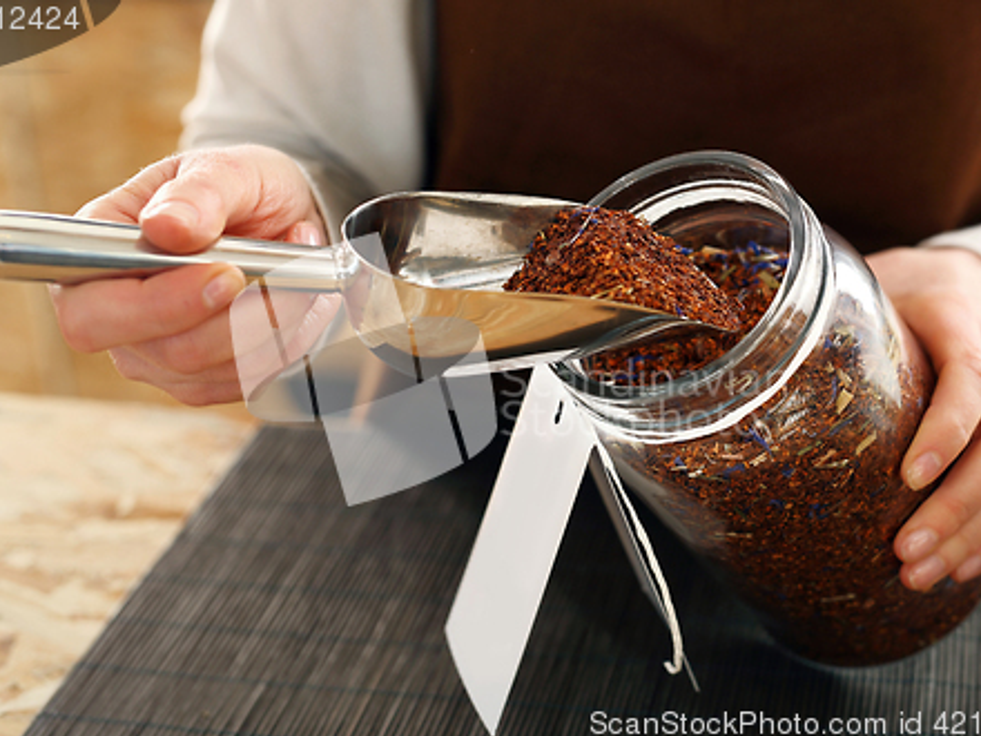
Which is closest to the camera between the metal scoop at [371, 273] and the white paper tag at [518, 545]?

The metal scoop is in front.

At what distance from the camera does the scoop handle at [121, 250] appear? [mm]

427mm.

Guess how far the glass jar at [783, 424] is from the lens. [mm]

469mm, roughly.

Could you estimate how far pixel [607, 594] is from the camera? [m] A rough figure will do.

0.62m or so.

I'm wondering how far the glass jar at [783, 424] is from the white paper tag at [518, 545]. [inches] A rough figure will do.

Around 5in, point to point.

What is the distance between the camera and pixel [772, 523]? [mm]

Pixel [772, 523] sits about 488mm away.

